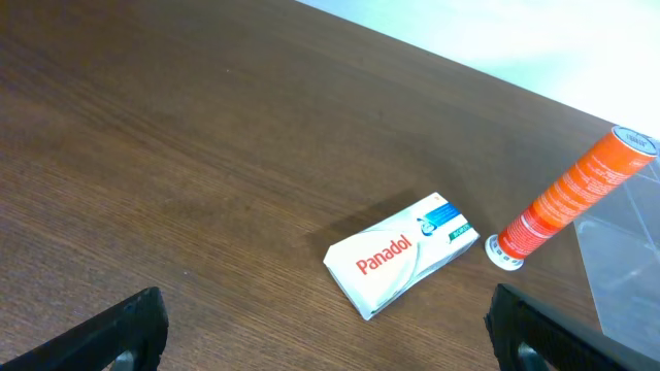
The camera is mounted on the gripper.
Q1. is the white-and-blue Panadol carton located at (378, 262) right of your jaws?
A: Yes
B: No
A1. A: Yes

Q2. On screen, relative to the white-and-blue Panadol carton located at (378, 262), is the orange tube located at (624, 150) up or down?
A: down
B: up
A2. B: up

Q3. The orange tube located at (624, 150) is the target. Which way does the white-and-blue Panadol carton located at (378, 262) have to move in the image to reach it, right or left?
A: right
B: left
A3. A: right

